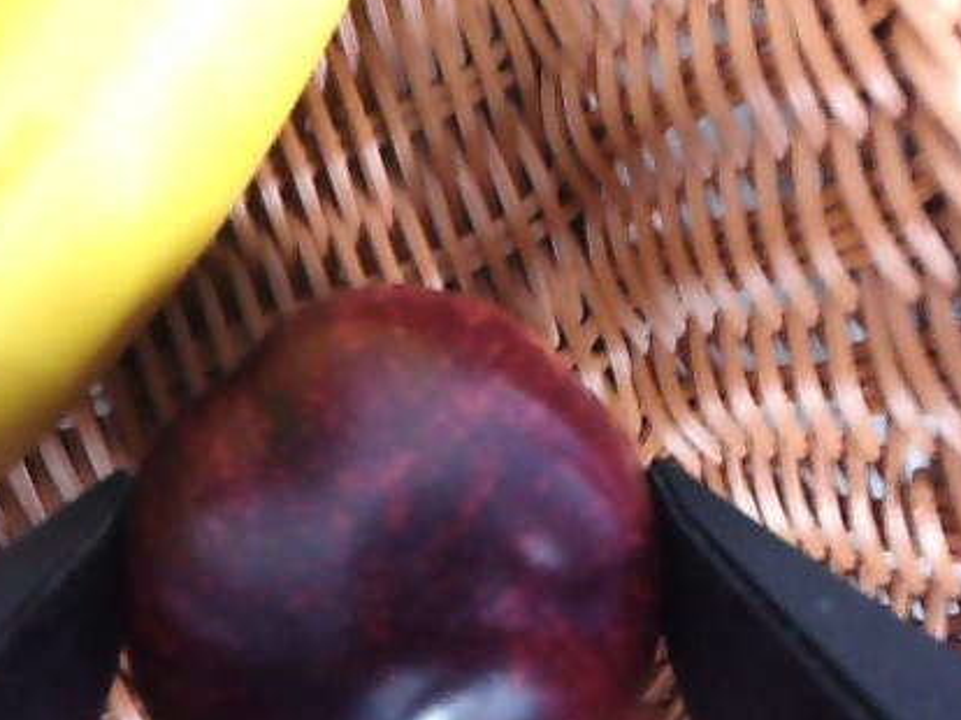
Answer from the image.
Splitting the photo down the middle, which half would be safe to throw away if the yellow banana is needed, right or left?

Right

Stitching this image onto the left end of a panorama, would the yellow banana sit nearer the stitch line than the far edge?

No

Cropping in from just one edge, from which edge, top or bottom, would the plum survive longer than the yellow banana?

Top

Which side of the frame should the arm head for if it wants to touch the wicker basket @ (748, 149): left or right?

Right

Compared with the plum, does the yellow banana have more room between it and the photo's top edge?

No

